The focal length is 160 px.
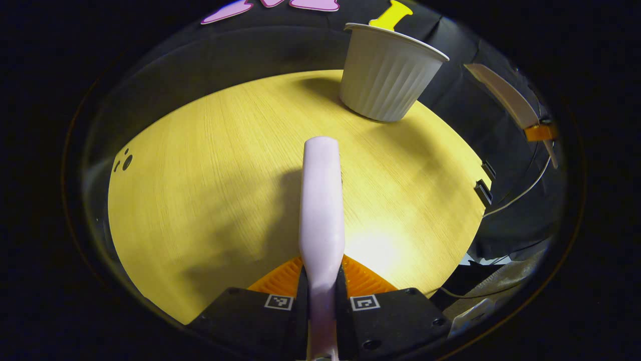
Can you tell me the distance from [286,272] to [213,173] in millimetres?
179

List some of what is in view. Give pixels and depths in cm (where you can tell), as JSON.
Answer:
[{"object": "wooden table", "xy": [200, 175], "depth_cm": 18.6}, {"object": "pale lilac broom", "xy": [321, 200], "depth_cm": 11.5}, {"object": "dustpan", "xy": [503, 95]}, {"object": "bin", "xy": [385, 80], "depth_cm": 19.3}]

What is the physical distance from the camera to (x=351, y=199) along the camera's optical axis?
20.5cm

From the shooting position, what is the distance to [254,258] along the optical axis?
0.517ft

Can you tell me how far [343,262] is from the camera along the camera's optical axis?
118 millimetres

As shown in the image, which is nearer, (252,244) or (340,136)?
(252,244)

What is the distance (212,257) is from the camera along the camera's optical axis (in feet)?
0.485

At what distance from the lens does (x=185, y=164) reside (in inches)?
7.45

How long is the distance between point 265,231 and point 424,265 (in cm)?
23.6

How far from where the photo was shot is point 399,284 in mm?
158

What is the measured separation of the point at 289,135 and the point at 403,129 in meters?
0.238

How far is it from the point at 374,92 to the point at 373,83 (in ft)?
0.060

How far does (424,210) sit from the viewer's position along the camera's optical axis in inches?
8.38

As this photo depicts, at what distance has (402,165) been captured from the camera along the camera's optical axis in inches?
9.61

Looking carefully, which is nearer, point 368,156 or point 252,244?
point 252,244

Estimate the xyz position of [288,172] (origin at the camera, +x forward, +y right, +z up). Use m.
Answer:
(0.208, -0.041, 0.017)

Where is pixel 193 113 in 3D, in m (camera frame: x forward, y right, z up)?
(0.236, -0.278, 0.175)
